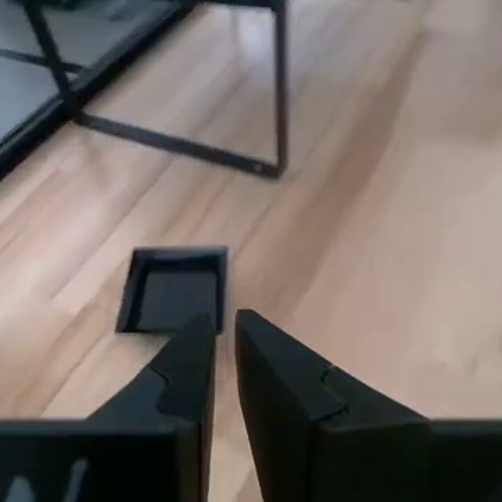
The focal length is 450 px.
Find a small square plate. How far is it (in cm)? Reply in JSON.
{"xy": [176, 283], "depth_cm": 28.7}
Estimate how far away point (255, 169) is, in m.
0.344
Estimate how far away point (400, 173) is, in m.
0.316
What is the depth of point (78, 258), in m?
0.320
